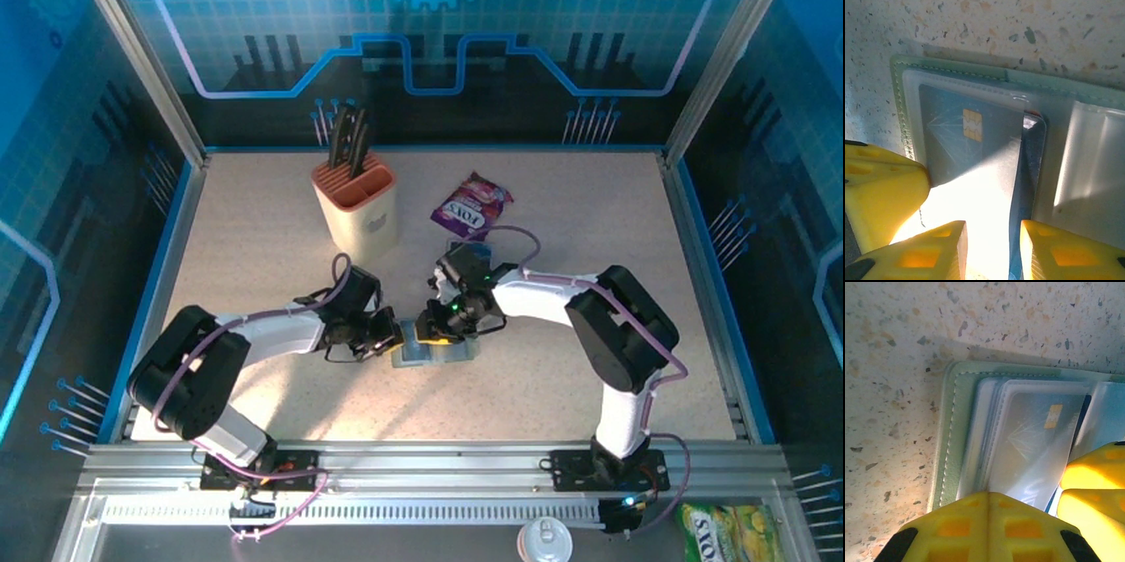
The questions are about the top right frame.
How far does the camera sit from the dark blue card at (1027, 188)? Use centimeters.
8.8 cm.
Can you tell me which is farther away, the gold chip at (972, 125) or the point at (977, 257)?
The point at (977, 257).
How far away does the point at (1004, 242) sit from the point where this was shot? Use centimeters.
10.8 cm.
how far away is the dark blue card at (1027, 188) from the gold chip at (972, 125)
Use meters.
0.030 m.
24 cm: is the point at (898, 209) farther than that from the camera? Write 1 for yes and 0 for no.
0
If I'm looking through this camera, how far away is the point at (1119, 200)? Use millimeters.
71 mm.
